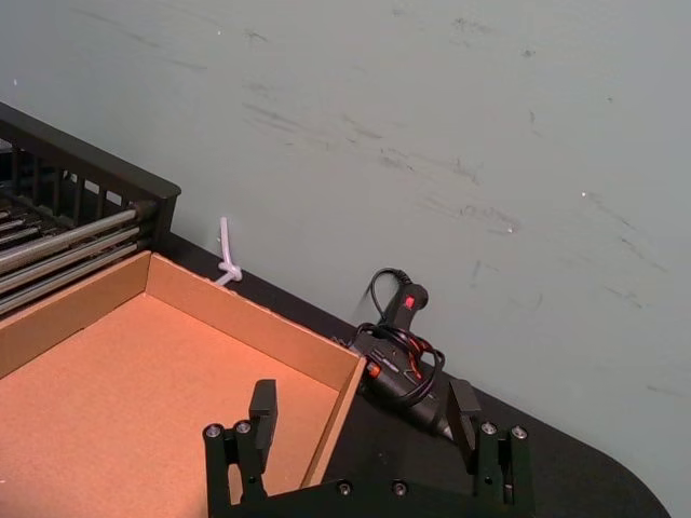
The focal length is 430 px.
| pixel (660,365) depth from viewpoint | 38.3 cm |
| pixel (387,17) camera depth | 34.2 cm |
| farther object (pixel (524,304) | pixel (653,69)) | Pixel (524,304) |
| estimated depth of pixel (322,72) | 37.0 cm |
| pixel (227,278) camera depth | 41.4 cm |
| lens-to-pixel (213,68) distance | 39.7 cm |
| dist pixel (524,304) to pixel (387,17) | 27.8 cm |
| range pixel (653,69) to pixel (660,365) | 25.3 cm |
